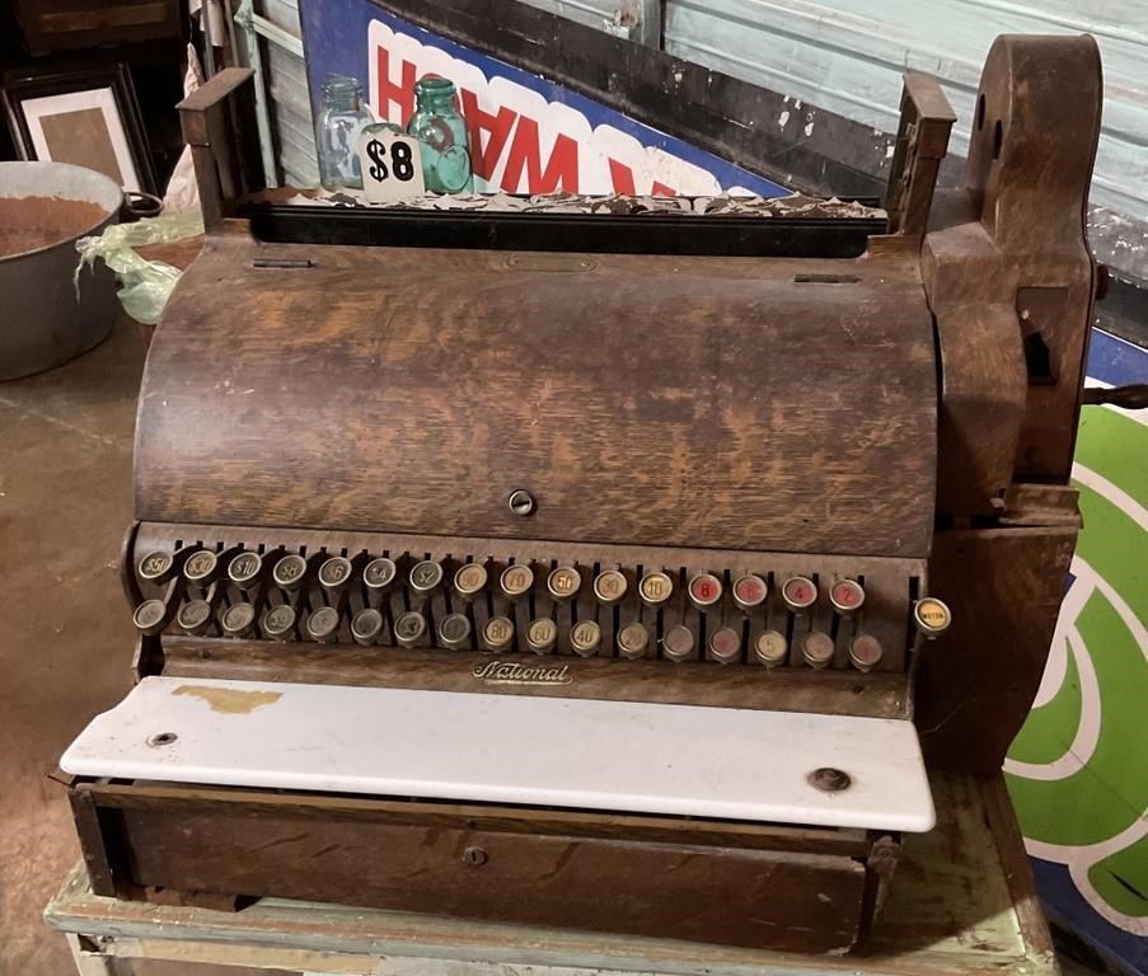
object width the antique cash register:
73 centimetres
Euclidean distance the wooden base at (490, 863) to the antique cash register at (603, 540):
24 centimetres
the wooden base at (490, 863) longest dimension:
56 centimetres
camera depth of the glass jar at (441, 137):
205 centimetres
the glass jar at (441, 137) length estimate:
14 centimetres
